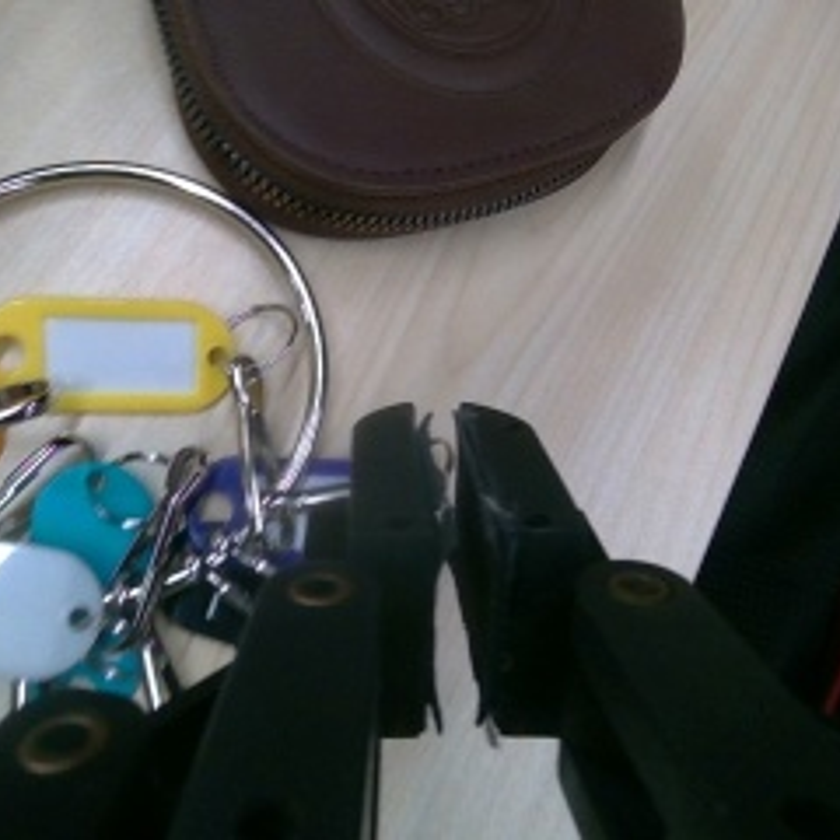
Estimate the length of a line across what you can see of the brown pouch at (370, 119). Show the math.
True span ~ 9.2 cm
Edge pixels: (183, 119), (638, 119)
Span in pixels = 638 - 183 = 455 px
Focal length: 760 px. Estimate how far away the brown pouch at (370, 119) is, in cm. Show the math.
Depth = focal length * true span / span in pixels = 760 * 9.2 / 455 = 15.4 cm
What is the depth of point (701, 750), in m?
0.05
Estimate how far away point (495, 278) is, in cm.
17.2
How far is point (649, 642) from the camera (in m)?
0.06
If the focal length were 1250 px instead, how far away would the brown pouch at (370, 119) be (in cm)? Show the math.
Depth = focal length * true span / span in pixels = 1250 * 9.2 / 455 = 25.3 cm
